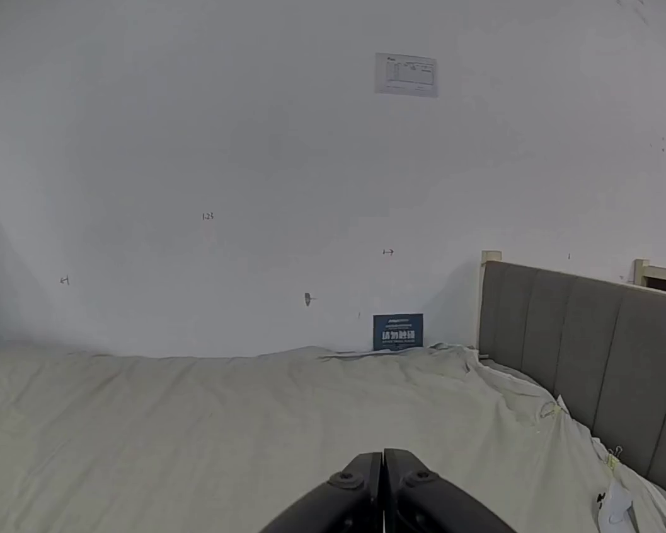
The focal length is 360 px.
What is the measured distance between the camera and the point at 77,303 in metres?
1.193

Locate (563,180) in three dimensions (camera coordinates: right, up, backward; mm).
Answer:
(890, 363, -1188)

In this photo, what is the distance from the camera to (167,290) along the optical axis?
119.6cm

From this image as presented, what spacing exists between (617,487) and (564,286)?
0.447 m

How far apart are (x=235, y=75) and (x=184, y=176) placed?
0.394 meters

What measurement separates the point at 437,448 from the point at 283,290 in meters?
0.778

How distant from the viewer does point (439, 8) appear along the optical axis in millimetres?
1126

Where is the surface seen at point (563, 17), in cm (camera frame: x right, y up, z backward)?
(95.4, 114.6, -111.9)

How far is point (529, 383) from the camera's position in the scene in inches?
27.09

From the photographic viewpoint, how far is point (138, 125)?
1151 millimetres

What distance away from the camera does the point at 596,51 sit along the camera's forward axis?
44.54 inches

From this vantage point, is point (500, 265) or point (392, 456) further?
point (500, 265)

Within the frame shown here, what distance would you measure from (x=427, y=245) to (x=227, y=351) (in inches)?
31.12

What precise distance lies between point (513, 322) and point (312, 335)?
66.2cm

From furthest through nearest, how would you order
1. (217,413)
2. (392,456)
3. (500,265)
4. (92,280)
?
(92,280) > (500,265) > (217,413) > (392,456)

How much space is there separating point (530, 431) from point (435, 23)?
1.372 metres

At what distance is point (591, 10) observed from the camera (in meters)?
1.111

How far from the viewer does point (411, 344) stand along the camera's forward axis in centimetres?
122.6

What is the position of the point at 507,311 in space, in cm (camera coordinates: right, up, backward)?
(48.2, -12.2, -90.5)

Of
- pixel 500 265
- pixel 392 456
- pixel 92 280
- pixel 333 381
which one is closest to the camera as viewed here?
pixel 392 456

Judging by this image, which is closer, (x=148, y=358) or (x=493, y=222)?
(x=148, y=358)

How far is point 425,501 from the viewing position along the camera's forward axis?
0.067 metres

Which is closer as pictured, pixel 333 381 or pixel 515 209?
pixel 333 381
